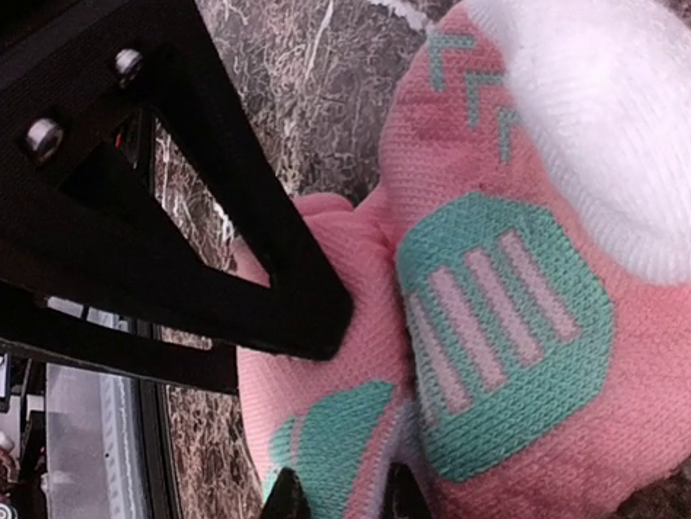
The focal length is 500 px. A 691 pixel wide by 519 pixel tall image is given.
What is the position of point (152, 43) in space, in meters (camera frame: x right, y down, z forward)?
(-0.035, -0.039, 0.079)

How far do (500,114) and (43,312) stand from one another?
108mm

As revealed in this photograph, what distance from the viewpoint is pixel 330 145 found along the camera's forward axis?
6.18 inches

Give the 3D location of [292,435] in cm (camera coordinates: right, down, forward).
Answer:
(-1.0, 3.3, 8.9)

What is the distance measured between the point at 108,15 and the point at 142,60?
1.0cm

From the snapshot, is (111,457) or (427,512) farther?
(111,457)

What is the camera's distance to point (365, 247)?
10.7 centimetres

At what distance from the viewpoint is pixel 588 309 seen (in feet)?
0.235

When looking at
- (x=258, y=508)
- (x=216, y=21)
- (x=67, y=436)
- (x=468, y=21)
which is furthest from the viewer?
(x=67, y=436)

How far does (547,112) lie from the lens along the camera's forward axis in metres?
0.072

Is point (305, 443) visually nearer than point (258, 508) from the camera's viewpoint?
Yes

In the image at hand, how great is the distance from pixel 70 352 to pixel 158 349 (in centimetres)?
2.1

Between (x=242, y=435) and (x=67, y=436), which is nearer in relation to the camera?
(x=242, y=435)

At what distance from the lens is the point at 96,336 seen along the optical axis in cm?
10.5

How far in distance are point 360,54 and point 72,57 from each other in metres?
0.104

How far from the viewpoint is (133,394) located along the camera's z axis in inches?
10.99

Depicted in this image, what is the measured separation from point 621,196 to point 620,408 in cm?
3.2

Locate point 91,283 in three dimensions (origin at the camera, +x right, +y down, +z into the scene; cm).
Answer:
(-3.8, 0.4, 6.7)

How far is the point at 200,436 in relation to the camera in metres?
0.197

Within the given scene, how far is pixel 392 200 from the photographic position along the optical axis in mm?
105

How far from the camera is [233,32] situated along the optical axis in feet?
0.824

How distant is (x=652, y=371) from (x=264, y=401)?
0.071 m

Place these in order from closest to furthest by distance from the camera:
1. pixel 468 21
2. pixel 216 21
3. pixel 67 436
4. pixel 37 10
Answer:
pixel 37 10, pixel 468 21, pixel 216 21, pixel 67 436
